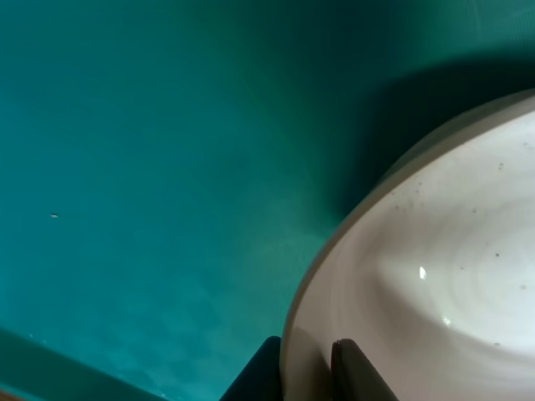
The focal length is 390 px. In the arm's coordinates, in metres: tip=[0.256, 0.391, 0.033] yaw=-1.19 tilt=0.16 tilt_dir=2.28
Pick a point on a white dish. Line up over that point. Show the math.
White dish: at (502, 273)
Where the gripper would land: (307, 359)
Offset right in the picture ≈ 0.050 m
Offset up in the picture ≈ 0.010 m
Picture right, in the arm's axes = (cos(yaw), sin(yaw)) = (cos(-1.19), sin(-1.19)) = (0.372, -0.928)
Picture up, in the arm's axes = (-sin(yaw), cos(yaw)) = (0.928, 0.372)
Move = offset right * picture right + offset up * picture up = 0.050 * (0.372, -0.928) + 0.010 * (0.928, 0.372) = (0.028, -0.043) m
Goal = tip + move = (0.256, 0.391) + (0.028, -0.043) = (0.284, 0.348) m
Length of the move = sqrt(0.028^2 + (-0.043)^2) = 0.051 m
Lined up to begin with (within 0.02 m)? 0.051 >= 0.02, so no
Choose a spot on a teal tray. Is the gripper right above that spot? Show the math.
Teal tray: at (164, 134)
Where the gripper would land: (307, 359)
Offset right in the picture ≈ -0.047 m
Offset up in the picture ≈ 0.044 m
Picture right, in the arm's axes = (cos(yaw), sin(yaw)) = (cos(-1.19), sin(-1.19)) = (0.372, -0.928)
Picture up, in the arm's axes = (-sin(yaw), cos(yaw)) = (0.928, 0.372)
Move = offset right * picture right + offset up * picture up = -0.047 * (0.372, -0.928) + 0.044 * (0.928, 0.372) = (0.023, 0.060) m
Goal = tip + move = (0.256, 0.391) + (0.023, 0.060) = (0.279, 0.451) m
Length of the move = sqrt(0.023^2 + 0.060^2) = 0.064 m
Lined up (within 0.02 m)? 0.064 >= 0.02, so no
